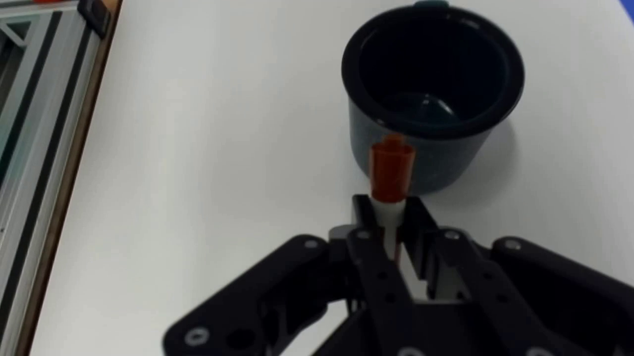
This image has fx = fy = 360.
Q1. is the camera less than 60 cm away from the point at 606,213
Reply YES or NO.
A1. YES

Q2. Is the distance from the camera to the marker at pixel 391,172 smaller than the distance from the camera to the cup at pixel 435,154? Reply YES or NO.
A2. YES

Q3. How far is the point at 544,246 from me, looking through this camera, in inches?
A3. I'd estimate 9.7 in.

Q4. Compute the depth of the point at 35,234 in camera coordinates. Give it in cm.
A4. Depth: 26.4 cm.

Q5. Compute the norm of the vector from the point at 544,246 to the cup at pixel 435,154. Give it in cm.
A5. approx 11.0 cm

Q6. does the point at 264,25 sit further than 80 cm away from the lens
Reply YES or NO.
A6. NO

